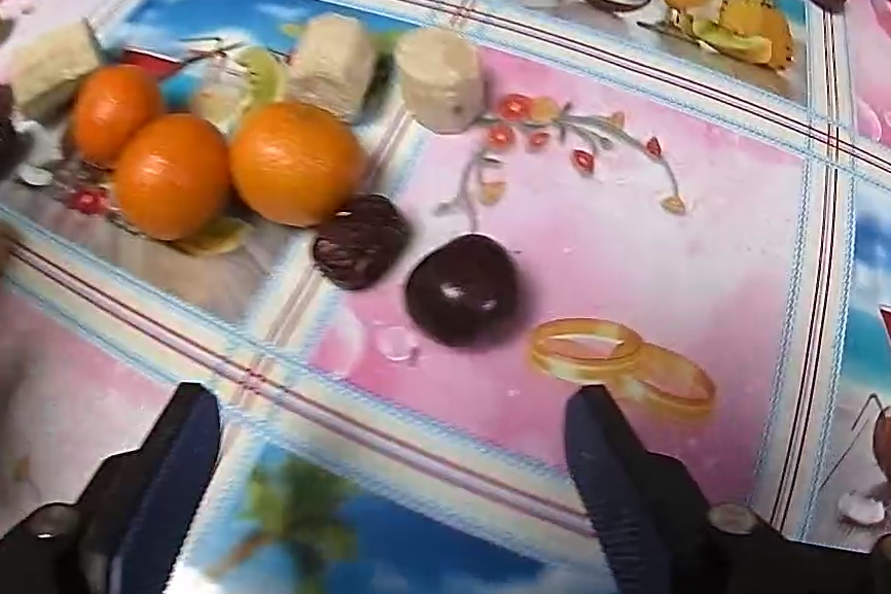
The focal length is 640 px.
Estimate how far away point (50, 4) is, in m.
0.259
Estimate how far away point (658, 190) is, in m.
0.185
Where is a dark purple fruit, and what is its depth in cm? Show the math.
Pixel: (463, 294)
Edges: (418, 325), (512, 260)
Apparent size = sqrt((512 - 418)^2 + (325 - 260)^2) = 114 px
Real size ≈ 2.9 cm
Depth = focal length * real size / apparent size = 640 * 2.9 / 114 = 16.3 cm
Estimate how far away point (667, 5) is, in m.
0.226
